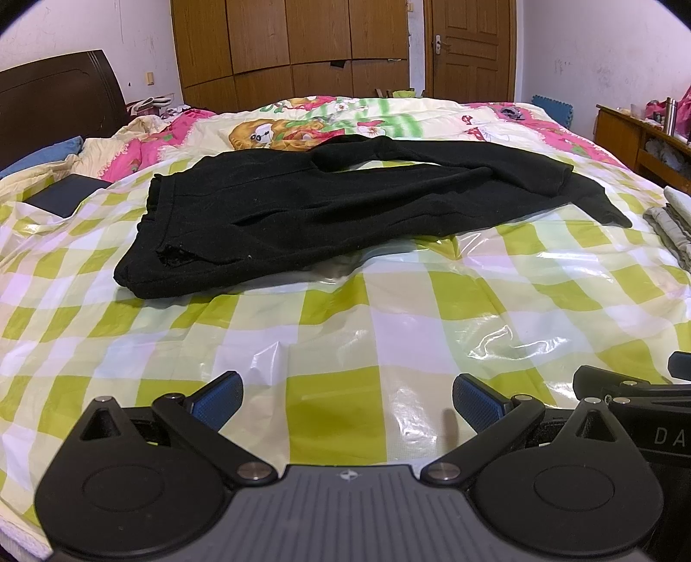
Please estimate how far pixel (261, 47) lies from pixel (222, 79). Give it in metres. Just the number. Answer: 0.36
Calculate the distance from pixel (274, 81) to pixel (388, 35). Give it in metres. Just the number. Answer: 0.85
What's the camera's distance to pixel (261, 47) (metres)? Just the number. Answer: 1.62
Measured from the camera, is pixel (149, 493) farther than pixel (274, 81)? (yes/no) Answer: no
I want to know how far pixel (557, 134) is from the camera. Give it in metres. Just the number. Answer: 0.78
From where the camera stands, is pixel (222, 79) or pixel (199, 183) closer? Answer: pixel (199, 183)
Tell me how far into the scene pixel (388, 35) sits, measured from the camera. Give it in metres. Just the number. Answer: 1.62
